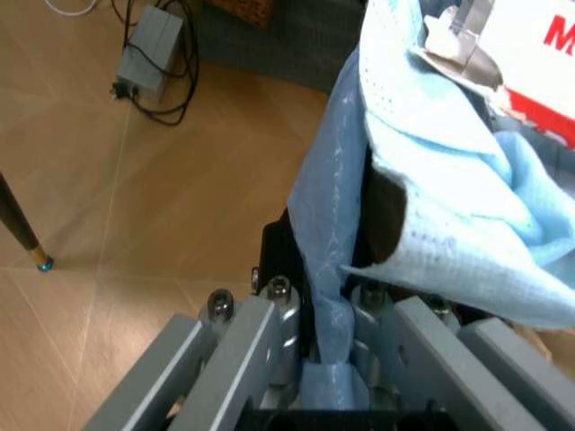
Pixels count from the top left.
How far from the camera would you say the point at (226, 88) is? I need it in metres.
1.043 metres, roughly.
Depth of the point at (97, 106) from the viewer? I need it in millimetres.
The point at (97, 106) sits about 904 millimetres away.
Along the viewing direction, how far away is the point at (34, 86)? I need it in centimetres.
Its depth is about 87.6 centimetres.
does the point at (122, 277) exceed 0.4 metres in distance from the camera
Yes.
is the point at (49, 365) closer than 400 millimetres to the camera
No.
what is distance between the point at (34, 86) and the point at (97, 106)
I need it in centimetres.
Approximately 17.8 centimetres.
